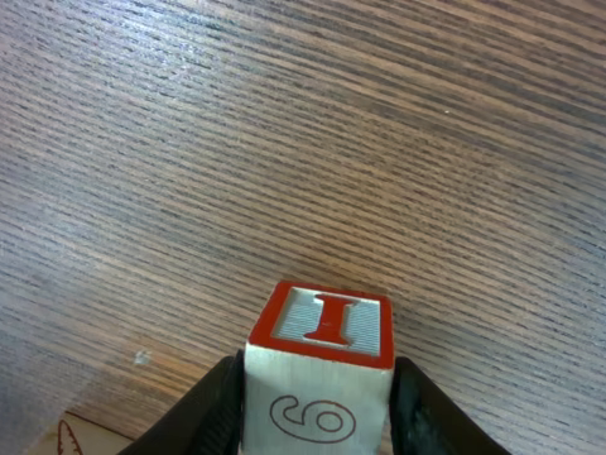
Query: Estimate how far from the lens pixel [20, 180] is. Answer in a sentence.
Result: The camera is 113 mm from pixel [20, 180].
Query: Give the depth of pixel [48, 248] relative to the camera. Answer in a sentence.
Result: The depth is 119 mm.
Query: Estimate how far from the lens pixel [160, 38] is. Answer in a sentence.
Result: I'd say 94 mm.
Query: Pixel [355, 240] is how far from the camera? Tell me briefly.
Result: About 102 mm.
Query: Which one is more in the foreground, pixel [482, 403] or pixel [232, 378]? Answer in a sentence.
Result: Pixel [232, 378] is closer.
